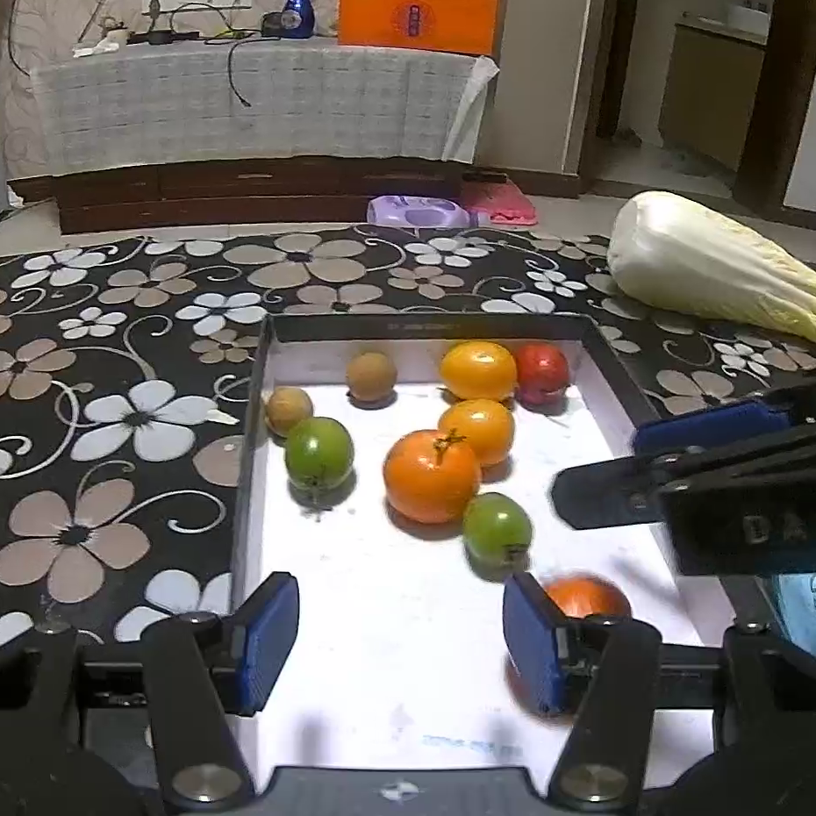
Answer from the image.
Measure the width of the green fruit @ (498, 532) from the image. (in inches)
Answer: 1.0 in
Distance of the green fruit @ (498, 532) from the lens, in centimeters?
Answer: 24.2 cm
